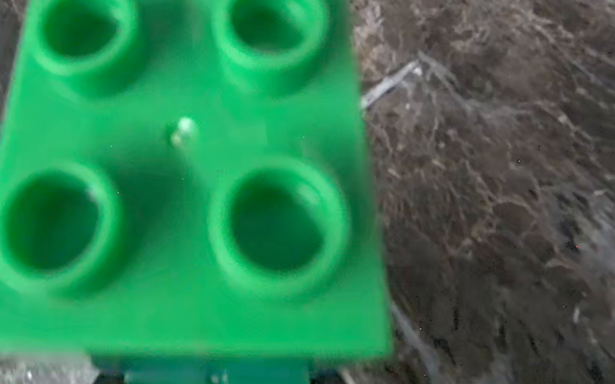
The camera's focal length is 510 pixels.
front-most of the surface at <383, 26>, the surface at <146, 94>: the surface at <146, 94>
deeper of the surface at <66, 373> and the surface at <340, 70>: the surface at <66, 373>
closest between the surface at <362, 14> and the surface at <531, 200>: the surface at <531, 200>
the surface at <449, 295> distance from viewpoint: 16.2 cm
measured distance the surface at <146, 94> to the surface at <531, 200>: 13.2 cm
